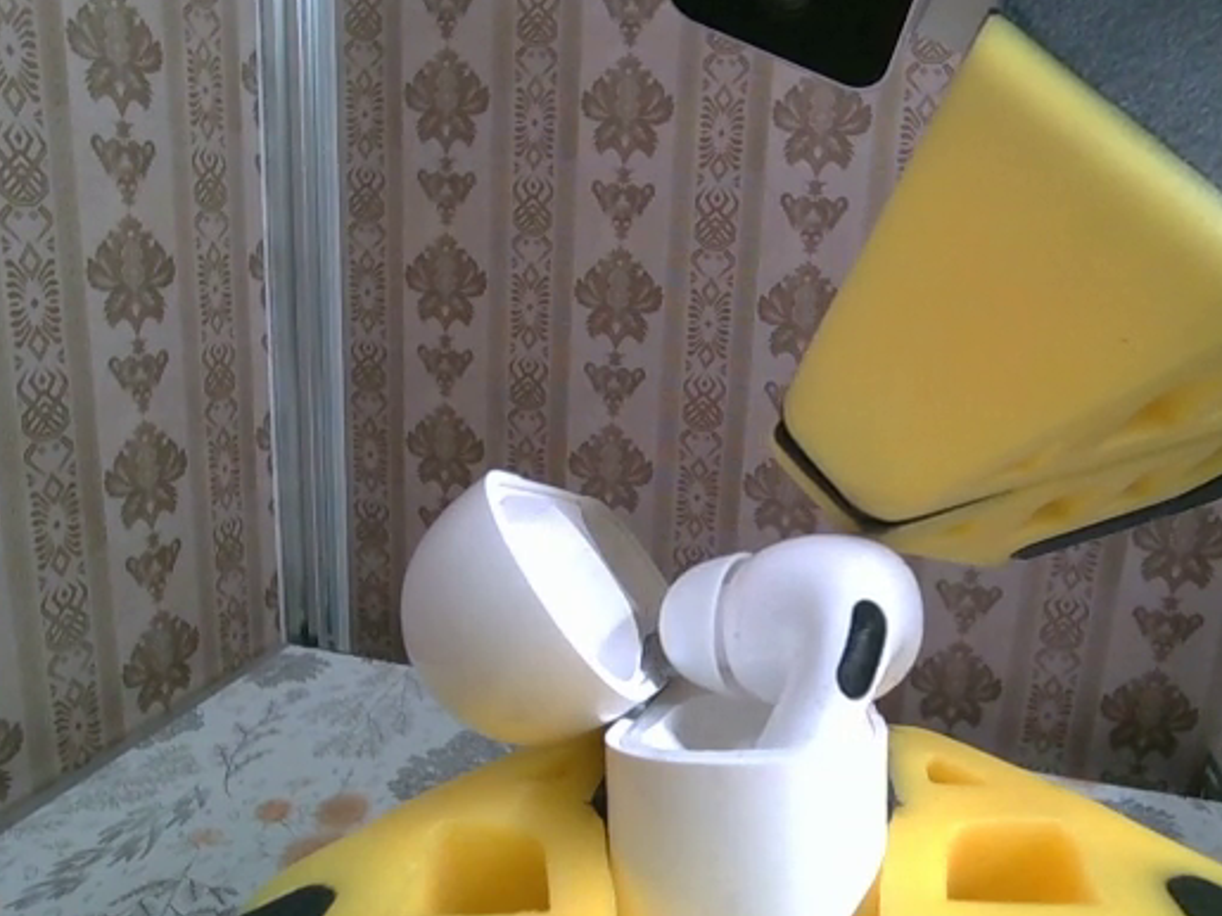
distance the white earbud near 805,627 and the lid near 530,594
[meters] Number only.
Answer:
0.02
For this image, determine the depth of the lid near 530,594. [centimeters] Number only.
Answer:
6
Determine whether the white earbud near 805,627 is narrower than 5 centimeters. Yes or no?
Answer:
yes
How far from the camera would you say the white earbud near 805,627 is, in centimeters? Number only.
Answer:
7
